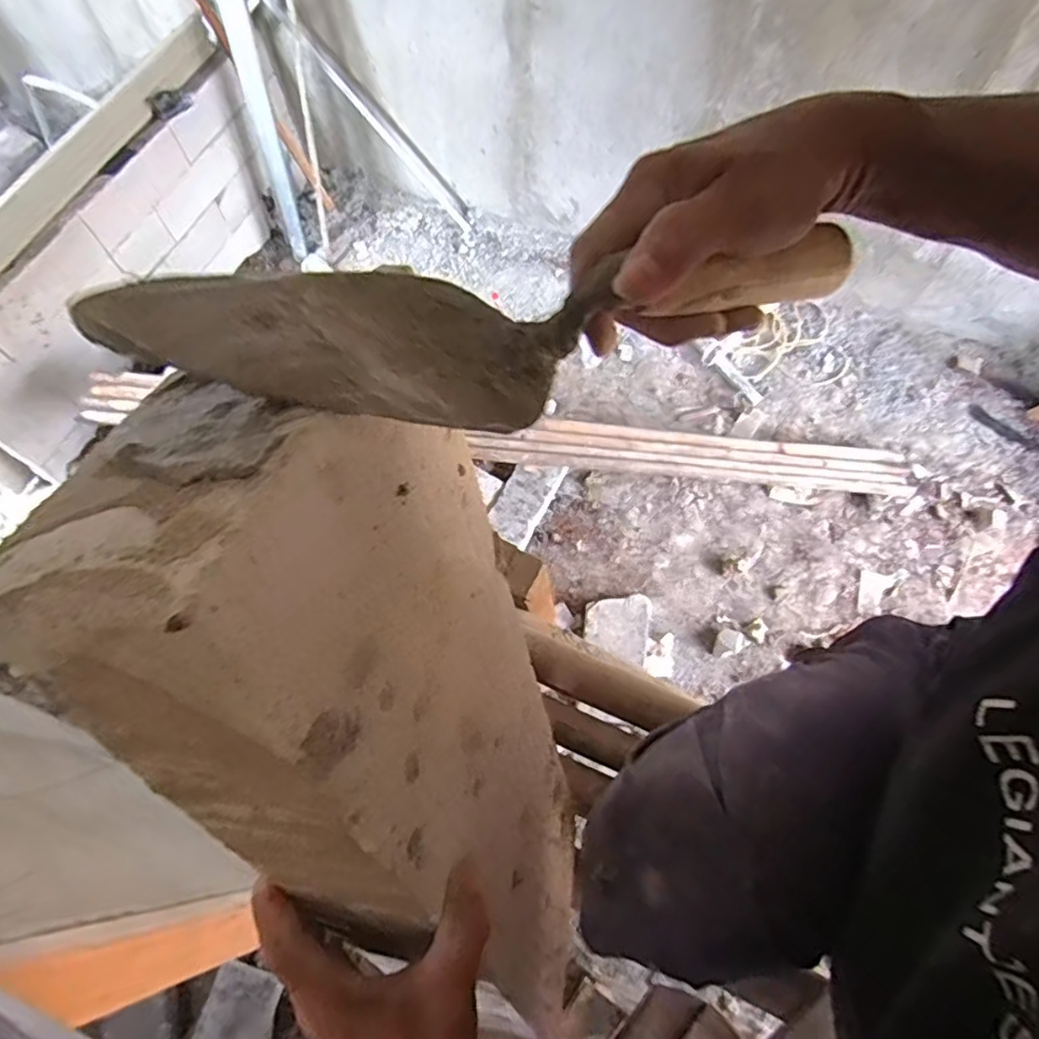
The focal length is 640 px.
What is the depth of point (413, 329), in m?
0.23
